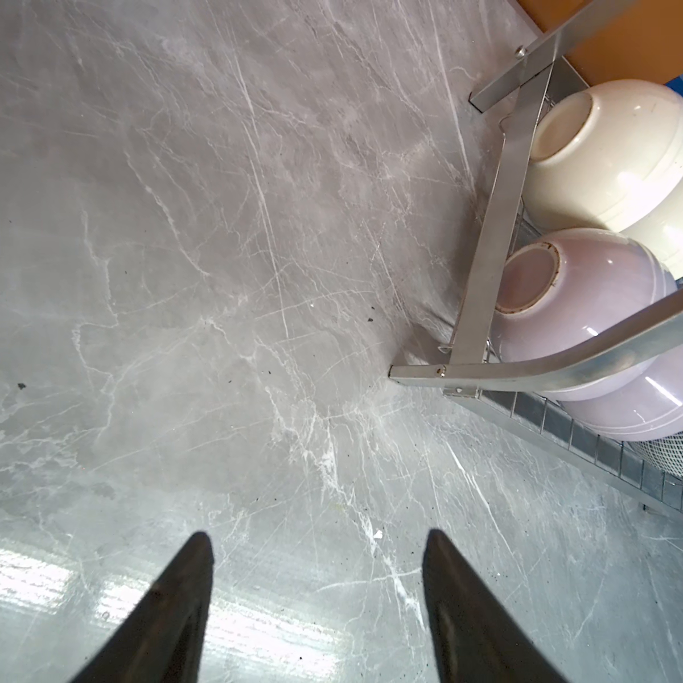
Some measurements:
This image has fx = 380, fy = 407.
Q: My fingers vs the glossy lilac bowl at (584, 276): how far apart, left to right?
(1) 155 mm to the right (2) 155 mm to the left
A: 1
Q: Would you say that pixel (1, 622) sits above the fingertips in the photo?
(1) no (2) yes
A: 1
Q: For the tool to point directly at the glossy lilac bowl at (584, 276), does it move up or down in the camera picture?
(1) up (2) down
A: 1
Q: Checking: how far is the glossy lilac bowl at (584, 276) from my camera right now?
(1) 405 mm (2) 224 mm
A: 2
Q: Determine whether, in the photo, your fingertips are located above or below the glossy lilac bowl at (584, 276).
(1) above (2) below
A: 2
